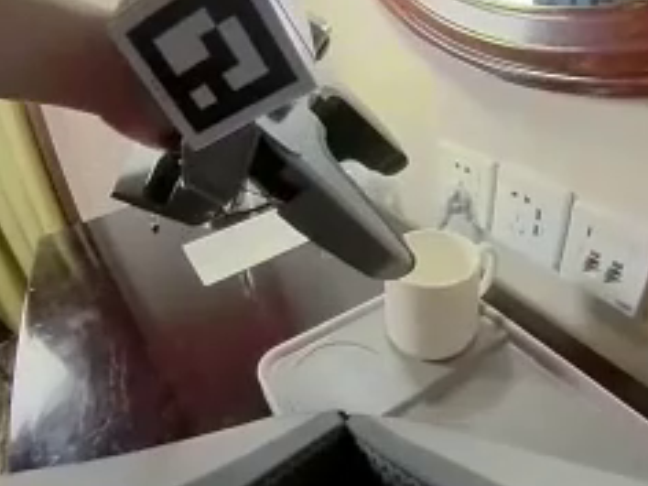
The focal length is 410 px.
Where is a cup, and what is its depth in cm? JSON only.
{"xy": [435, 295], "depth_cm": 32.1}
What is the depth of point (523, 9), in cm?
33.3
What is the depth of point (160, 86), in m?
0.16
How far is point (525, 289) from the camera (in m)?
0.45
